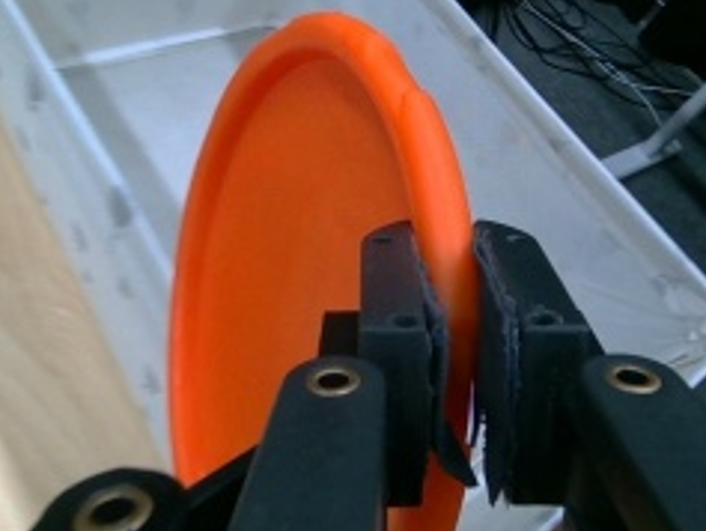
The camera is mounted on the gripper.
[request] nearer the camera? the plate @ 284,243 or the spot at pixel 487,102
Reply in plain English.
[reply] Depth-wise, of the plate @ 284,243 and the spot at pixel 487,102, the nearer is the plate @ 284,243.
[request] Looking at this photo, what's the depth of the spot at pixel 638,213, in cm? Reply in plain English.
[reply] Measured from the camera, the spot at pixel 638,213 is 38.7 cm away.
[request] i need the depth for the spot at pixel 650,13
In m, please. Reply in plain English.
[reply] The spot at pixel 650,13 sits 1.917 m from the camera.
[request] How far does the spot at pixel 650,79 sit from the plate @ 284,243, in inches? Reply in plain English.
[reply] The distance of the plate @ 284,243 from the spot at pixel 650,79 is about 81.2 in.
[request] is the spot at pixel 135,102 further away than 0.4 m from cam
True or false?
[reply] True
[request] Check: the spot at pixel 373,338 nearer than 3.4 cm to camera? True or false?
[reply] False
